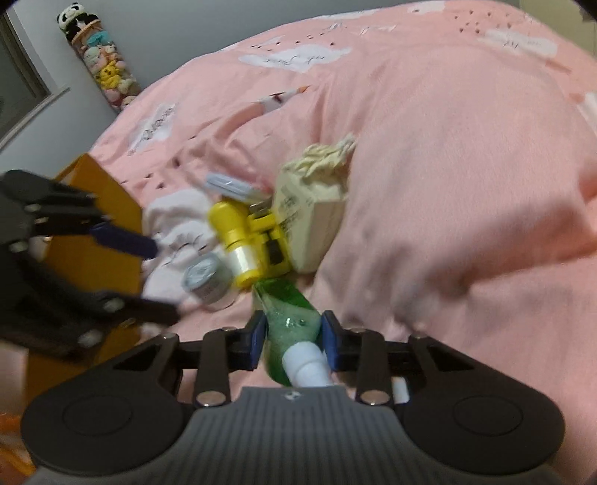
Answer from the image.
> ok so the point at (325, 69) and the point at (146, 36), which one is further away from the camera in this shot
The point at (146, 36) is farther.
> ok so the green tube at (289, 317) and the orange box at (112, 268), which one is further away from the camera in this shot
The orange box is farther.
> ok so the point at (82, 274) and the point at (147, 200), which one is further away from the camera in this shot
The point at (147, 200) is farther.
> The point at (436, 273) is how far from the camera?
Looks like 8.8 cm.
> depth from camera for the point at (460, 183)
The depth is 9.0 cm.
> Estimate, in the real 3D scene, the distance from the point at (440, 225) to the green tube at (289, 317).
My estimate is 7.6 cm.
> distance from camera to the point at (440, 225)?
The point at (440, 225) sits about 8.8 cm away.
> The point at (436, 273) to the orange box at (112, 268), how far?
roughly 26.4 cm
